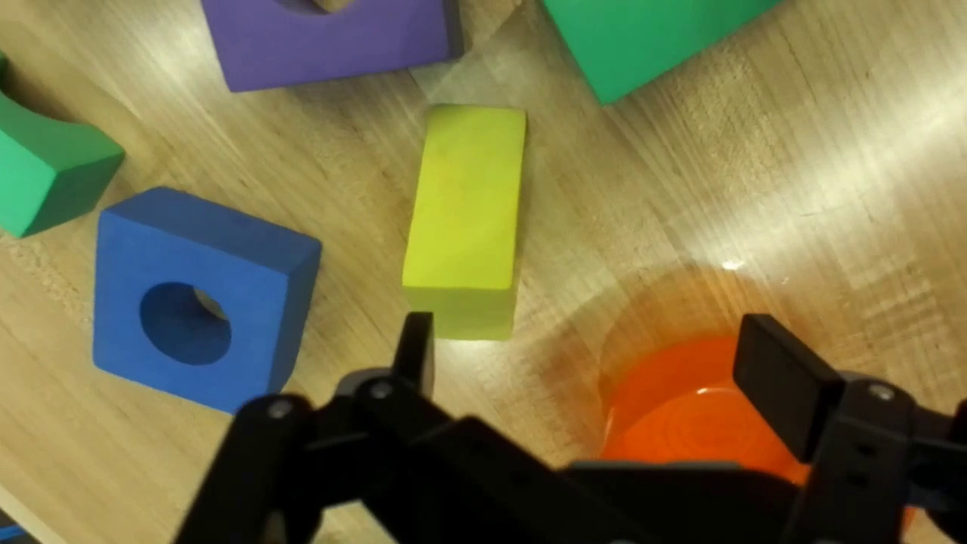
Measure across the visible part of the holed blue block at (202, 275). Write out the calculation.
Actual size ~ 8.3 cm
Edge pixels: (164, 390), (225, 207)
Size in pixels = sqrt((225 - 164)**2 + (390 - 207)**2) = 193 px
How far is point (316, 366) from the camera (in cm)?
27.5
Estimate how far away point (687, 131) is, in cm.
21.0
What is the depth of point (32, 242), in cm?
26.3
